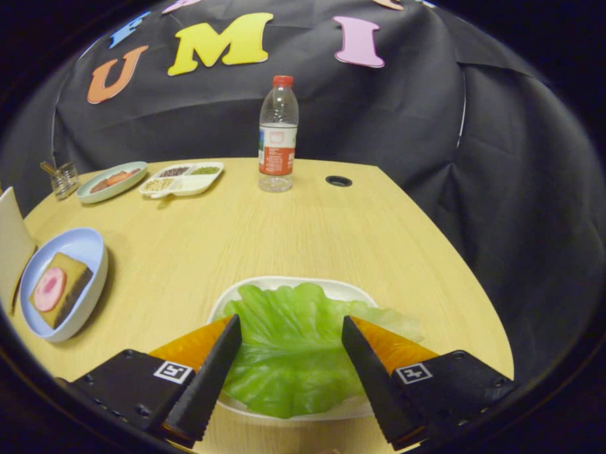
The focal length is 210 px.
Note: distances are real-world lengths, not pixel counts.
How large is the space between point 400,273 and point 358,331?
0.127 metres

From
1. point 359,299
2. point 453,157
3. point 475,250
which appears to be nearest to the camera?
point 359,299

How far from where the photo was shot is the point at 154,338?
122mm

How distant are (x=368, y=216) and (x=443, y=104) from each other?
68.9 centimetres

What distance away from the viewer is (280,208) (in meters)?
0.323

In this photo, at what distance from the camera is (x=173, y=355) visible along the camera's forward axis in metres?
0.071

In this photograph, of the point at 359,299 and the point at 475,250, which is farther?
the point at 475,250

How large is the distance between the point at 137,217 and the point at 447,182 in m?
0.946

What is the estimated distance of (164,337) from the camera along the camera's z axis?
12.6cm

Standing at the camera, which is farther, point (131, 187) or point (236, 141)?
point (236, 141)

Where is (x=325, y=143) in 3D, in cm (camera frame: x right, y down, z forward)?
(7.9, -33.0, 67.2)

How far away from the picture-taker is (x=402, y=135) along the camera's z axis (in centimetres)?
63.9

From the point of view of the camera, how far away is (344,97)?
0.562 metres

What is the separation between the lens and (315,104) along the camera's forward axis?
0.578 meters

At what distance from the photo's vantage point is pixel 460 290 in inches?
7.50

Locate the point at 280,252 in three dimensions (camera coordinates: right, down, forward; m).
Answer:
(-0.026, 0.033, 0.237)

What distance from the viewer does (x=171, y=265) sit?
203 mm

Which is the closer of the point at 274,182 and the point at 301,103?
the point at 274,182

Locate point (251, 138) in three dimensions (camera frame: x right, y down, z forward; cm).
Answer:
(-17.0, -34.3, 63.6)

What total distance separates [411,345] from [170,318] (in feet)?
0.625

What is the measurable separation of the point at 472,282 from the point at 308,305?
22.2 centimetres

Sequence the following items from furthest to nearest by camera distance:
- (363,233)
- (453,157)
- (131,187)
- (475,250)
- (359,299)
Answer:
(453,157)
(475,250)
(131,187)
(363,233)
(359,299)

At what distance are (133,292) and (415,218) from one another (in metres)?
0.425
